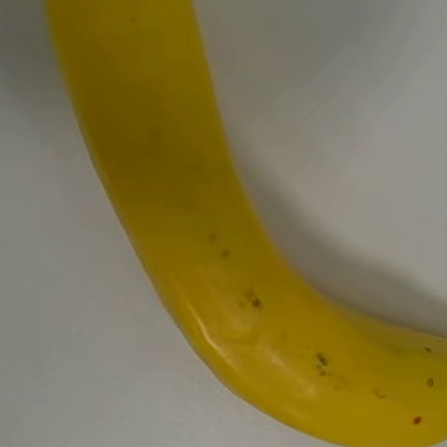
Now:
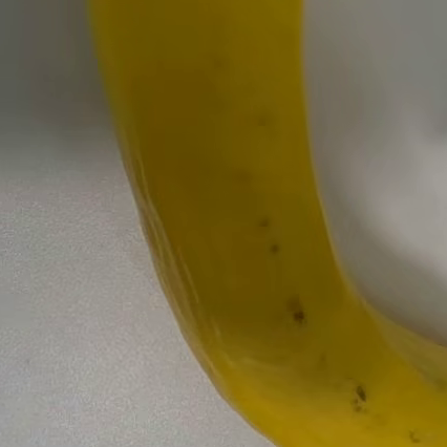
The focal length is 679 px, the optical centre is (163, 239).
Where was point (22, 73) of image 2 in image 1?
[41, 170]
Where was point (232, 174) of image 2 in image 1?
[182, 206]
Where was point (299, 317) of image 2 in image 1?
[256, 304]
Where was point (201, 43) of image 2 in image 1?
[143, 121]
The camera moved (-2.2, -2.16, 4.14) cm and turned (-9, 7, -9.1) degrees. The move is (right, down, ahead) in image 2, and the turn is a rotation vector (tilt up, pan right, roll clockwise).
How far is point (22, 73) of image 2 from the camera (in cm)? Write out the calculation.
Match in image 1: (41, 170)
Lens distortion: small
Without the rotation = (41, 170) rotated by (9, -7, 9.1) degrees = (-30, 29)
Shift in x = -30 - 22 = -52 px
Pixels from centre = -30 - 163 = -193 px
Depth = (focal length * move right - pixels from centre * move ahead) / shift = (679 * (-2.2) - (-193) * 4.14) / (-52) = (-1493.8 - (-799.02)) / (-52) = -694.78 / (-52) = 13.4 cm
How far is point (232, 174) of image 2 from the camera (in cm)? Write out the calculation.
Match in image 1: (182, 206)
Lens distortion: small
Without the rotation = (182, 206) rotated by (9, -7, 9.1) degrees = (112, 94)
Shift in x = 112 - 232 = -120 px
Pixels from centre = 112 - 163 = -51 px
Depth = (focal length * move right - pixels from centre * move ahead) / shift = (679 * (-2.2) - (-51) * 4.14) / (-120) = (-1493.8 - (-211.14)) / (-120) = -1282.66 / (-120) = 10.7 cm
